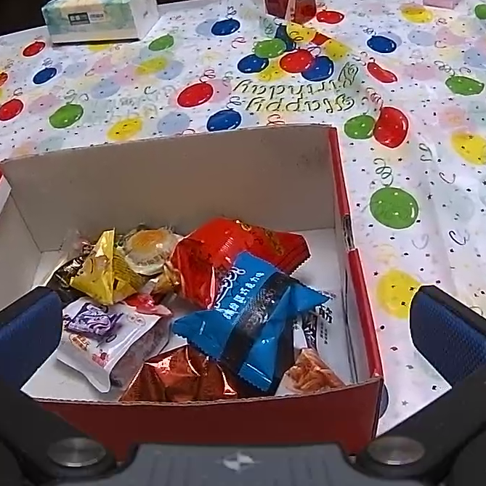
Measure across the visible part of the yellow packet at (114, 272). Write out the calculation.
True span ~ 4.6 cm
Endpoints: (88, 255), (139, 289)
Apparent span = sqrt((139 - 88)**2 + (289 - 255)**2) = 61 px
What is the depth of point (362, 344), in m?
0.27
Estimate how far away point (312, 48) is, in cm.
68.3
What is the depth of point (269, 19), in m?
0.73
